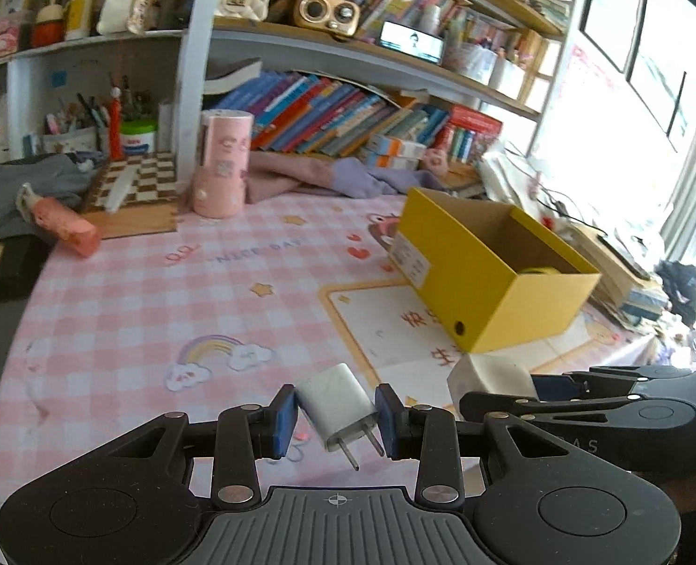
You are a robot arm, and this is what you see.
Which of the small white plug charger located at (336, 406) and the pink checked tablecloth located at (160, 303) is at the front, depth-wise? small white plug charger
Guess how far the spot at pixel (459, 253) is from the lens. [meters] 0.386
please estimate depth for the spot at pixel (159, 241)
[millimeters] 424
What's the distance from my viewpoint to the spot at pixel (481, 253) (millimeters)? 354
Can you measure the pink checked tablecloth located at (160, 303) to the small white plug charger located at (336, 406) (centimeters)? 28.3
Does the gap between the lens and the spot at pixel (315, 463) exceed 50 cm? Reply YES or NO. NO
